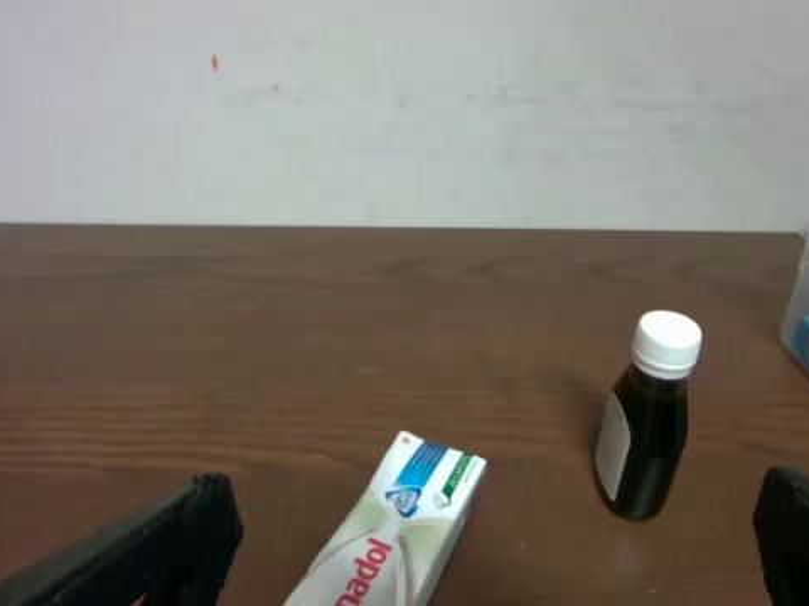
[request] From the middle of the image, which direction, left or right, should a sideways sweep go so that it meets the dark bottle at pixel (642, 426) on its way to the border?
Options: right | left
[reply] right
[request] Measured horizontally, which side edge of the photo is a shorter distance from the dark bottle at pixel (642, 426): right or left?
Options: right | left
[reply] right
